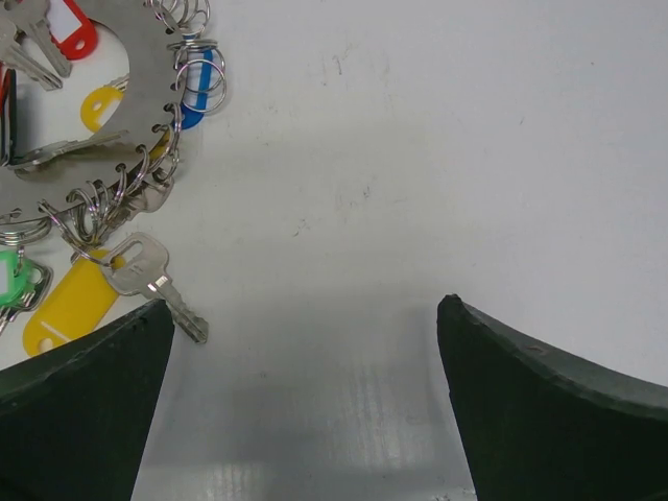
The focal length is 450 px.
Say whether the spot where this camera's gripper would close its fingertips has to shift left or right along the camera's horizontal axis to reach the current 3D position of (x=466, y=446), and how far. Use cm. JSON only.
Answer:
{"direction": "right", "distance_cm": 4.7}

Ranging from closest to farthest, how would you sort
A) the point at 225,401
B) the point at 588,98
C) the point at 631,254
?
1. the point at 225,401
2. the point at 631,254
3. the point at 588,98

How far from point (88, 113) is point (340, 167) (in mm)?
117

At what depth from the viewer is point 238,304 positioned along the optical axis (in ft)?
0.568

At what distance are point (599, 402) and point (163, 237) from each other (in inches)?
6.29

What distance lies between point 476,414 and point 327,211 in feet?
0.326

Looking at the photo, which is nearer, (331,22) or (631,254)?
(631,254)

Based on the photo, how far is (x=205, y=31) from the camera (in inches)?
8.60

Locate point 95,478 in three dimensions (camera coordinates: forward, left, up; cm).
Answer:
(9.2, 5.1, -4.9)

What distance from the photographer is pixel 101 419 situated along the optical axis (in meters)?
0.095

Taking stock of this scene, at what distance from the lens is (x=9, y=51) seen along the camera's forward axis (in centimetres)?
20.3

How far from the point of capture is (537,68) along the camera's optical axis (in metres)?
0.213

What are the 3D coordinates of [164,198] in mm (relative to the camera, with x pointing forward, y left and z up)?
(187, 72, 22)

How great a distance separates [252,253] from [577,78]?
0.551 feet

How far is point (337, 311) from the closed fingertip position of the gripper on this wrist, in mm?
27

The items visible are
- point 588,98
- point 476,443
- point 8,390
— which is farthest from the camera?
point 588,98

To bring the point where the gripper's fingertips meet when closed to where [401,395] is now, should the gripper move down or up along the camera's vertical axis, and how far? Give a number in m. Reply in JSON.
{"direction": "down", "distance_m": 0.033}

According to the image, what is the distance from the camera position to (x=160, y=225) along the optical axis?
183 mm

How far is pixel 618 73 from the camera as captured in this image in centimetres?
21.3

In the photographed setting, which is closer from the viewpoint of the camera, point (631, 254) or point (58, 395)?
point (58, 395)

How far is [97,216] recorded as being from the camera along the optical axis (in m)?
0.179

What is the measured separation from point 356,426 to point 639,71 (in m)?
0.203

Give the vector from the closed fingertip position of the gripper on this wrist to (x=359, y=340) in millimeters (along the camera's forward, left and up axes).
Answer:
(21, -19, -15)

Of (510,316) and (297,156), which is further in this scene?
(297,156)

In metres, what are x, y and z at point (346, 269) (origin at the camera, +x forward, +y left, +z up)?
(0.179, -0.004, -0.008)

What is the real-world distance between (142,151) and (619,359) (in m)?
0.204

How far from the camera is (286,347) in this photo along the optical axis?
16.8 cm
